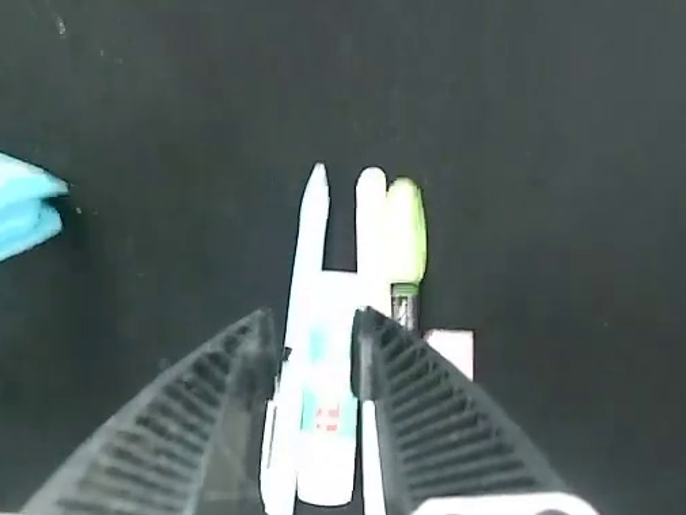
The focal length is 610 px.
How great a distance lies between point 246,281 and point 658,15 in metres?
0.24

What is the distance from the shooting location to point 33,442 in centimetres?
23.9

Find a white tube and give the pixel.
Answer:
[319,387]

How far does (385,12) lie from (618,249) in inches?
6.12

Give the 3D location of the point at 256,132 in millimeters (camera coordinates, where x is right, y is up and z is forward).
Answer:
(-39, 56, 275)

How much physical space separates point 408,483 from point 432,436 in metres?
0.01

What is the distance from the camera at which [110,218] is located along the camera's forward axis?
26.0cm

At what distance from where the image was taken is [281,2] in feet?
0.96

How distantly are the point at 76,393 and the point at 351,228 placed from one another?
0.425 ft

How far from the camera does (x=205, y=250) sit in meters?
0.26

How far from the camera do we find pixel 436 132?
0.28 m

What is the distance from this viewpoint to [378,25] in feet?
0.96

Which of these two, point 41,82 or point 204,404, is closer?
point 204,404

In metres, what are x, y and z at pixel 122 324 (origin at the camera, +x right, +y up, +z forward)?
(-0.090, -0.027, 0.251)

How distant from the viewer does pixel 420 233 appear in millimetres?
264

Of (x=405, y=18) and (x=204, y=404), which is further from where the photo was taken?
(x=405, y=18)

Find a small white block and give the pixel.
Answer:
(448, 349)

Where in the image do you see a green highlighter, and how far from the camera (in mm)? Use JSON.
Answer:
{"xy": [405, 233], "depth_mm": 262}

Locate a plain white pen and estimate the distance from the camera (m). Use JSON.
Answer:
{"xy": [370, 219], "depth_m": 0.265}

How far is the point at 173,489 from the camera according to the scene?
0.09 m
